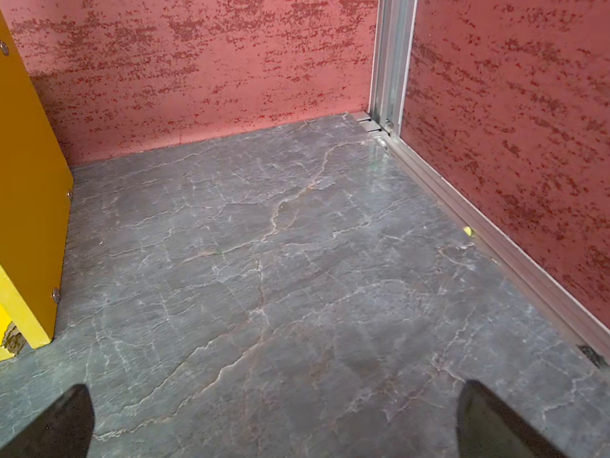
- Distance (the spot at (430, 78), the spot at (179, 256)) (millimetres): 341
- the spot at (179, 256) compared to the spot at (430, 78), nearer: spot at (179, 256)
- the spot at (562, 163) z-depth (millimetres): 311
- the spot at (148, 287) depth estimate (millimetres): 277
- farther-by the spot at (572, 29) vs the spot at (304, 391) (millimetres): 49
